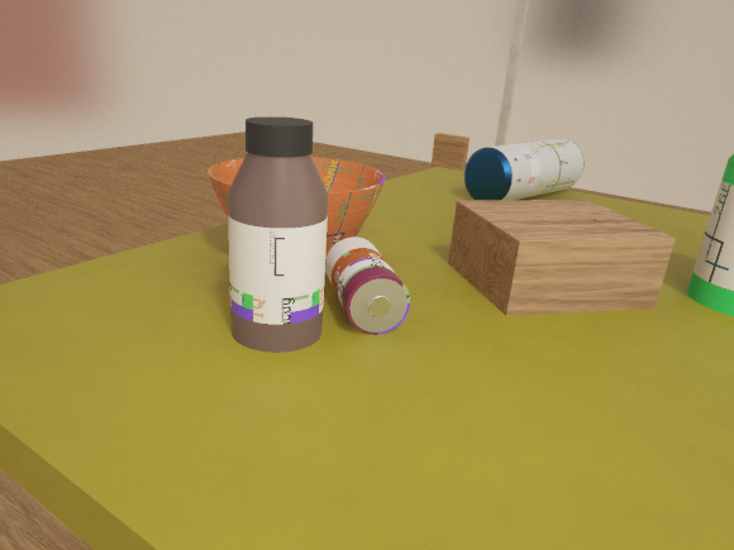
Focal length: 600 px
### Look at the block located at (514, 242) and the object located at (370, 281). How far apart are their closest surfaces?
around 6.2 cm

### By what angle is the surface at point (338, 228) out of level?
around 65 deg

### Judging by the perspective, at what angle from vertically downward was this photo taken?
around 69 deg

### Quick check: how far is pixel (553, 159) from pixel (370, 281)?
around 36.8 cm

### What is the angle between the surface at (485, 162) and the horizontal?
around 90 deg

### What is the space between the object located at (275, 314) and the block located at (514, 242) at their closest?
around 10.7 cm

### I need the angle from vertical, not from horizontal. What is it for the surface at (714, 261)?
around 0 deg

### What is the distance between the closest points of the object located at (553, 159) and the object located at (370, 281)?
around 23.7 cm

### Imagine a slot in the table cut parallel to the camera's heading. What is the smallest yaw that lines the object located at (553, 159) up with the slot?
around 45 deg

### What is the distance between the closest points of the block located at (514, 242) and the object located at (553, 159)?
around 12.9 cm

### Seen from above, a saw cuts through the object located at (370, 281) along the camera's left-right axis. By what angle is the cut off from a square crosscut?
around 16 deg

